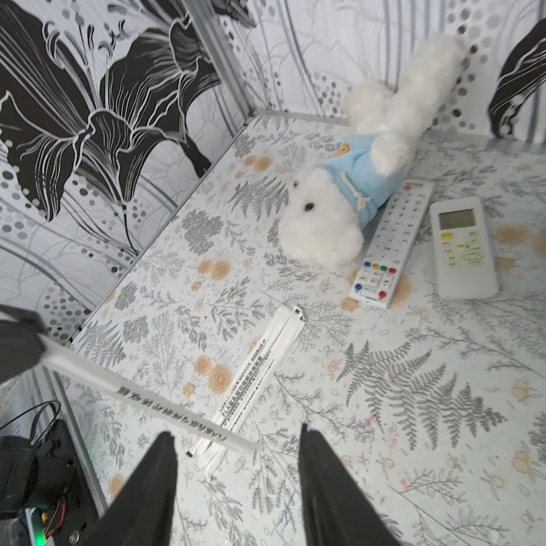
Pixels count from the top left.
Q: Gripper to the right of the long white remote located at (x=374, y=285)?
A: no
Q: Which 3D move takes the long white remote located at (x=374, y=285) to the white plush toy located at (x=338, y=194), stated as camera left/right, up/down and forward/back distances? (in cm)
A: left by 5 cm; up by 11 cm; forward by 0 cm
